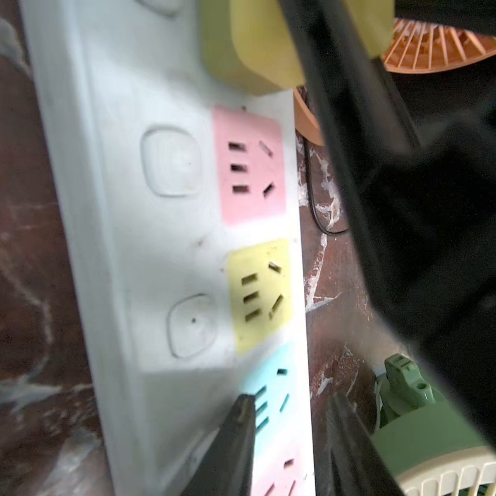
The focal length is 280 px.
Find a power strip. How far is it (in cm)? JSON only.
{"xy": [181, 345], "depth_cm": 7.7}
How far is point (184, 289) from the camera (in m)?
0.077
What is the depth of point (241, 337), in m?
0.096
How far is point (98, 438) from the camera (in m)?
0.088
